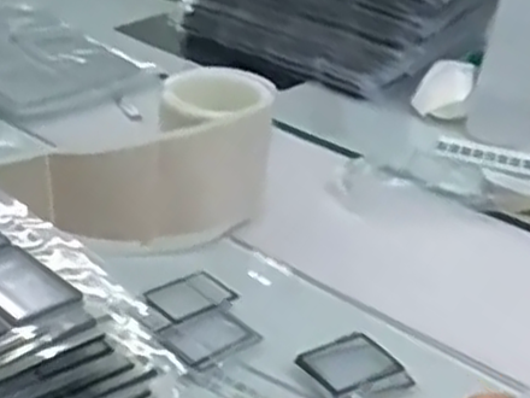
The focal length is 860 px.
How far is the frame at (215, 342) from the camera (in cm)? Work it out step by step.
Edges: (157, 332), (260, 338)
Real span ≈ 7.1 cm
Apparent span = √((260 − 157)² + (338 − 332)²) = 103 px
Depth = focal length × real span ÷ apparent span = 860 × 7.1 ÷ 103 = 59.3 cm
